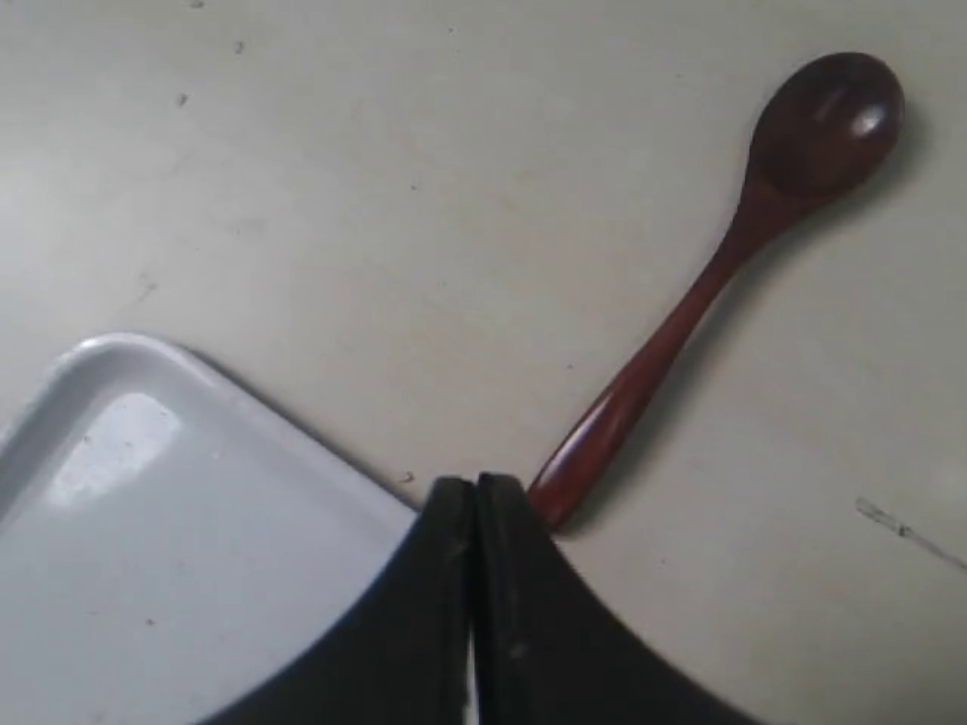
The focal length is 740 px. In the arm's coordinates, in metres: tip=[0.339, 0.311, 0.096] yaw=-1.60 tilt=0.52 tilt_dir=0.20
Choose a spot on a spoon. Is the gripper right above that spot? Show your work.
Spoon: pixel (709, 286)
Where the gripper would land: (516, 488)
Gap right in the image ≈ 0.058 m
Gap up in the image ≈ 0.062 m
Image right, in the arm's axes = (cos(yaw), sin(yaw)) = (cos(-1.60), sin(-1.60)) = (-0.029, -1.000)
Image up, in the arm's axes = (-sin(yaw), cos(yaw)) = (1.000, -0.029)
Move = gap right · image right + gap up · image up = 0.058 · (-0.029, -1.000) + 0.062 · (1.000, -0.029) = (0.060, -0.060) m
Goal = tip + move = (0.339, 0.311) + (0.060, -0.060) = (0.399, 0.251) m
Length of the move = √(0.060² + (-0.060)²) = 0.085 m
Lined up (within 0.02 m)? 0.085 ≥ 0.02, so no
